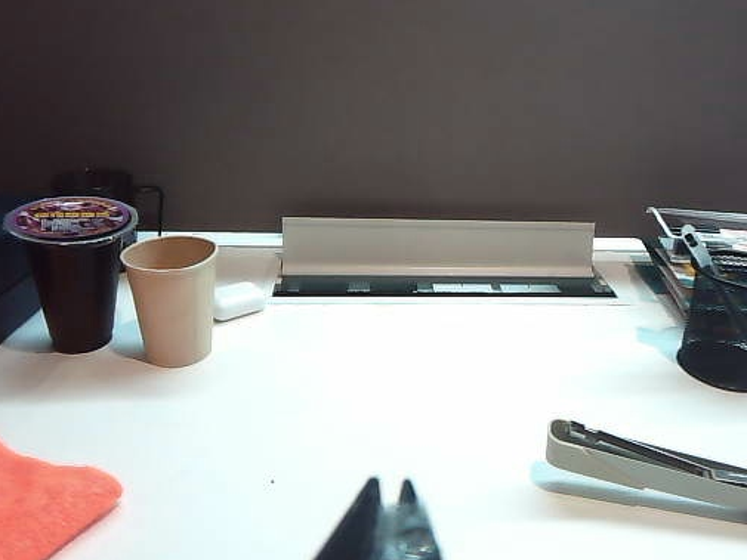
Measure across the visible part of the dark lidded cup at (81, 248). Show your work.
Actual span ~ 11.5 cm
Edge pixels: (60, 197), (113, 324)
Apparent span = sqrt((113 - 60)**2 + (324 - 197)**2) = 138 px
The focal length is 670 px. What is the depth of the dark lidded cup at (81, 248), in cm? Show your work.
Depth = focal length * actual span / apparent span = 670 * 11.5 / 138 = 55.8 cm
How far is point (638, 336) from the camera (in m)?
0.656
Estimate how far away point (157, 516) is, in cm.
40.5
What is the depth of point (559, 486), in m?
0.450
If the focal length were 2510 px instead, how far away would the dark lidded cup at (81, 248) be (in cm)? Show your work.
Depth = focal length * actual span / apparent span = 2510 * 11.5 / 138 = 209.2 cm
